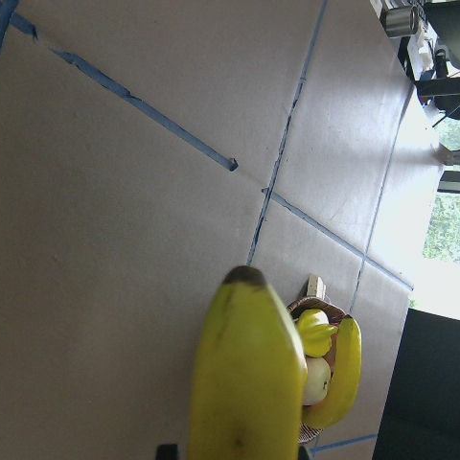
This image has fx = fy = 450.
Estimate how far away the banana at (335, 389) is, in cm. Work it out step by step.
Physical size: about 15.9 cm
Edges: (319, 429), (360, 330)
Size in pixels = sqrt((360 - 319)^2 + (429 - 330)^2) = 107 px
Distance from the camera = focal length * physical size / size in pixels = 450 * 15.9 / 107 = 66.9 cm
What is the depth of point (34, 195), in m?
0.364
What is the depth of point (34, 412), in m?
0.395
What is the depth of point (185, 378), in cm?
54.5
